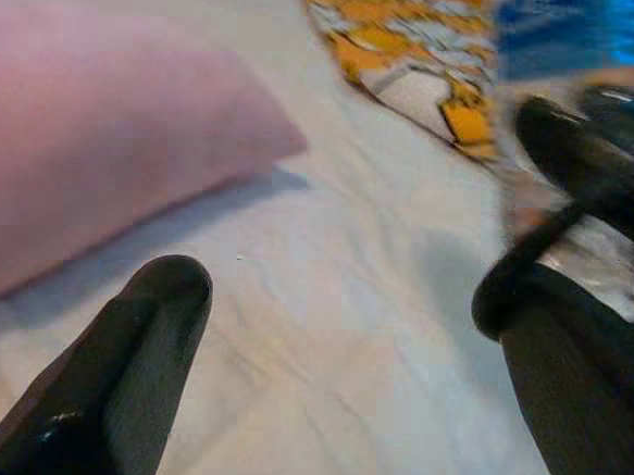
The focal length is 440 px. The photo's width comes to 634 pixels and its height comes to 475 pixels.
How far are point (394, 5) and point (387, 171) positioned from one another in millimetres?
693

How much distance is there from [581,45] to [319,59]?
58.0cm

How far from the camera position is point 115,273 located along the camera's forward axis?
0.313 metres

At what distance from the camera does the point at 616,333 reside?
0.072 metres

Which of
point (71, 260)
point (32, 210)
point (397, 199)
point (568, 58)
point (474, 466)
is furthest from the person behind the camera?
point (397, 199)

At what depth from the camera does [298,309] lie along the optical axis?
0.321 metres

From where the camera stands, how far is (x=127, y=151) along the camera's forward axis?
26.6 centimetres

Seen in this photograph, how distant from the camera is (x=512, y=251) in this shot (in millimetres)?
99

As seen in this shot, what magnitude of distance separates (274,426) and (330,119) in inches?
15.88

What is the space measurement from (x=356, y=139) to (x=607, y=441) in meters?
0.489

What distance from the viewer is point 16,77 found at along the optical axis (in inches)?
8.83

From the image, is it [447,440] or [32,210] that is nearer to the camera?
[32,210]

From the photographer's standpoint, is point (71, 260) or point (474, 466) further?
point (71, 260)

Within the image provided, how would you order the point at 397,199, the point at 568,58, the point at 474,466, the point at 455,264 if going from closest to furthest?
1. the point at 568,58
2. the point at 474,466
3. the point at 455,264
4. the point at 397,199

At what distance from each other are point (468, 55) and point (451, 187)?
0.457 m

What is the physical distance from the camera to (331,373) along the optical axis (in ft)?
0.950

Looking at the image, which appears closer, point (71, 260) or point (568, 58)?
point (568, 58)

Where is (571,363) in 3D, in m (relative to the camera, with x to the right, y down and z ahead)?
(0.042, 0.021, 0.073)

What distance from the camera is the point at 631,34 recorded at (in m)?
0.180

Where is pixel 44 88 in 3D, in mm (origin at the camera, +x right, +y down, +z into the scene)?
(-142, -78, 230)

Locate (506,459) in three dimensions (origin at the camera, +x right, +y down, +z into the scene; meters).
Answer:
(0.116, 0.136, 0.271)

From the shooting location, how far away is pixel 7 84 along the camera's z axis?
0.725 feet

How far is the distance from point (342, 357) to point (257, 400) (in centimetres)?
6.5
